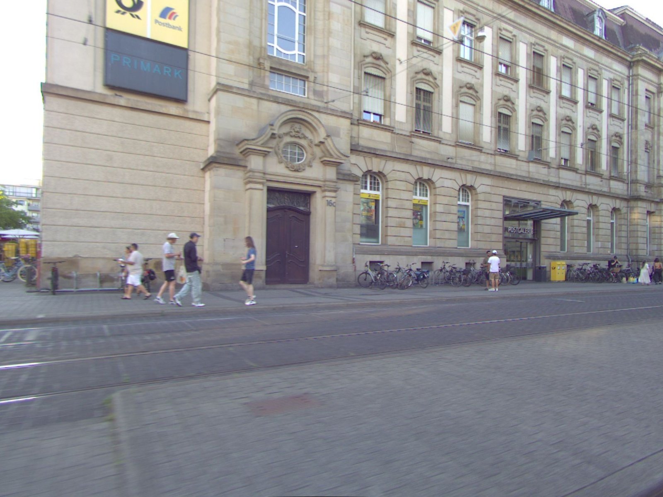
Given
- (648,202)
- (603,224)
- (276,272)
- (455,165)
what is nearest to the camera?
(276,272)

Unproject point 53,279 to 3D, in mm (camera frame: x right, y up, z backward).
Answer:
(-8786, -952, -12656)

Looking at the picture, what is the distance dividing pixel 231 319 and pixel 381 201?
1366 cm

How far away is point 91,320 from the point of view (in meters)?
8.15

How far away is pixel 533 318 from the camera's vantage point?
9489mm

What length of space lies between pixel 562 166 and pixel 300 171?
21.3 m

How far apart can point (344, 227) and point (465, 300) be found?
6701 mm

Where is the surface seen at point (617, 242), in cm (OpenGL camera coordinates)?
(2279, 49, -3311)

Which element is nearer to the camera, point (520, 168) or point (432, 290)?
point (432, 290)

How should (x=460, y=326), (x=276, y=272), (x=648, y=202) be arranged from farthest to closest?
1. (x=648, y=202)
2. (x=276, y=272)
3. (x=460, y=326)

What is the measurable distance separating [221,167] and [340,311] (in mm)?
8389

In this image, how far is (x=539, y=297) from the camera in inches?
584

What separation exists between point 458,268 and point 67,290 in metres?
16.8

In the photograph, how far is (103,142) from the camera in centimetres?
1485

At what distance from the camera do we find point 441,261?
22.3 meters

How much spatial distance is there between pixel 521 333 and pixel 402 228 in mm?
13770

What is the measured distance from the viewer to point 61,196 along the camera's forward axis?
1413 centimetres

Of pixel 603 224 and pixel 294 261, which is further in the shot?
pixel 603 224

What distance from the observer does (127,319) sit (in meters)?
8.31

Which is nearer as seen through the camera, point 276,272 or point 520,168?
point 276,272

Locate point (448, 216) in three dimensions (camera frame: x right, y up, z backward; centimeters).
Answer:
(658, 173, -2311)

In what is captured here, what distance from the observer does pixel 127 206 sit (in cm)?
1524

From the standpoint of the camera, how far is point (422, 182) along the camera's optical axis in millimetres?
22751
